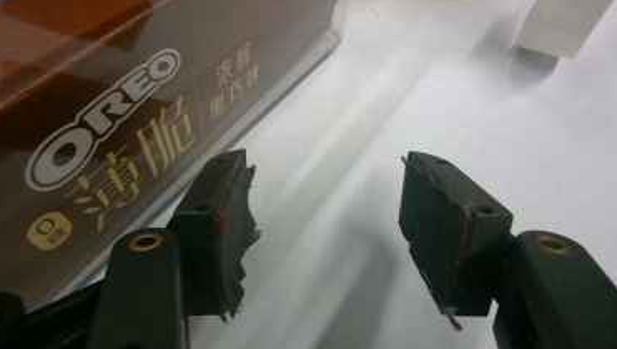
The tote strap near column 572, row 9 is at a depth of 142 mm.
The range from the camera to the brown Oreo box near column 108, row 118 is 75 mm.
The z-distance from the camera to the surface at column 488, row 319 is 105 mm.
